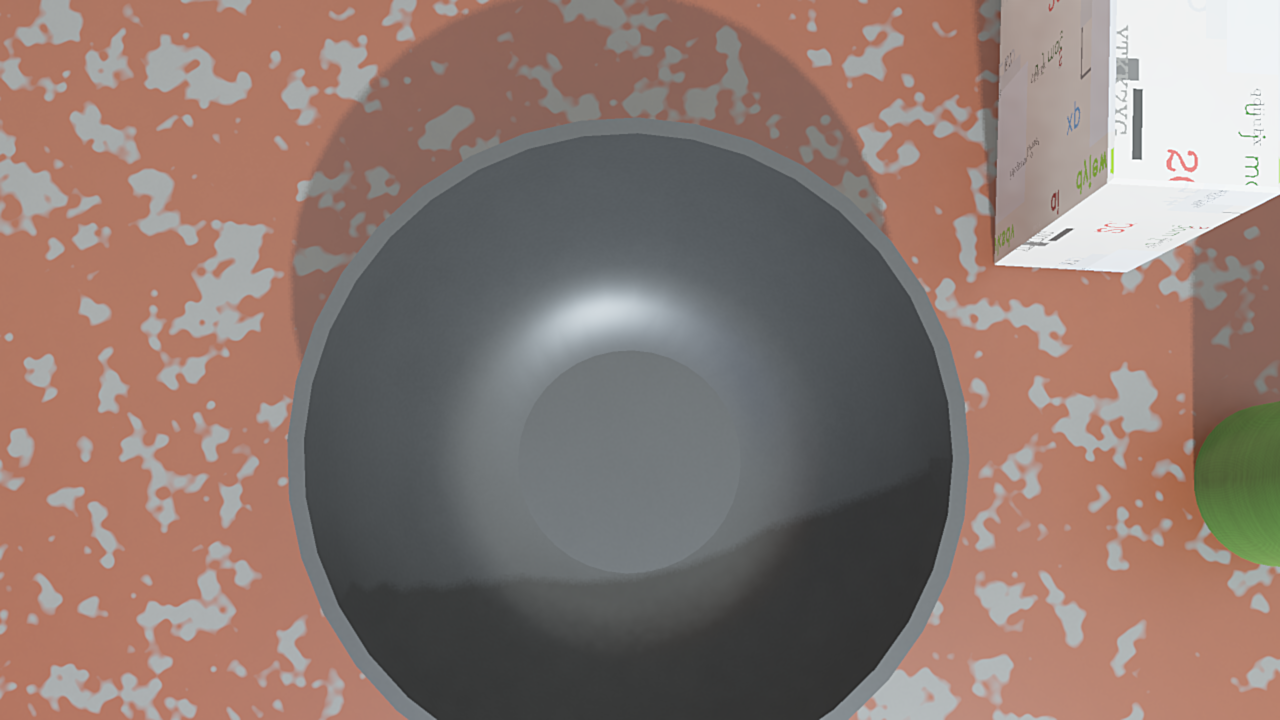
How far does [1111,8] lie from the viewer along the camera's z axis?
0.765 feet

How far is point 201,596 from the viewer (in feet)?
0.962

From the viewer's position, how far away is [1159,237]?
0.267 meters

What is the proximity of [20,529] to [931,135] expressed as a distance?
217 mm

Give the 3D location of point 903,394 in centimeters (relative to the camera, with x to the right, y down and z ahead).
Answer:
(5.1, 0.7, 26.5)

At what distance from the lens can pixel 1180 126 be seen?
230 millimetres

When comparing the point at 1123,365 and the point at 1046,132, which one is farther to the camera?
the point at 1123,365

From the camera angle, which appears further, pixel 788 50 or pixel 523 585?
pixel 788 50

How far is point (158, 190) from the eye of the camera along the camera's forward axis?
0.996ft

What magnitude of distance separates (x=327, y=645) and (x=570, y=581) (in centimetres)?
5.4

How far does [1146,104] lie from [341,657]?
19.3 cm

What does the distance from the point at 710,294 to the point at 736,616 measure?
6.8 centimetres

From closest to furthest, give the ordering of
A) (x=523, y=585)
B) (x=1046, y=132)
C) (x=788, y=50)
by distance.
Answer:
(x=1046, y=132) < (x=523, y=585) < (x=788, y=50)

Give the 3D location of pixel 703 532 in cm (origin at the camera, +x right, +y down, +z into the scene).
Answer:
(1.4, 3.7, 29.1)

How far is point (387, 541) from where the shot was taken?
0.270 meters

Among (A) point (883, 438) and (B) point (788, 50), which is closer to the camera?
(A) point (883, 438)

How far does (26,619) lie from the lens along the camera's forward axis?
29.2 cm

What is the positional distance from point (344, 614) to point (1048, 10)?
0.178 metres

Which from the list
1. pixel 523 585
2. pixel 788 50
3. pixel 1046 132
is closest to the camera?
pixel 1046 132

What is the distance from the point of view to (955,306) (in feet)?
0.989

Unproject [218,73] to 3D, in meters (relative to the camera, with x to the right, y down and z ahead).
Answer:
(-0.094, -0.064, 0.307)

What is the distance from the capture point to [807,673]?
0.261 meters

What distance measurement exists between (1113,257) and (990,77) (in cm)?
5.1
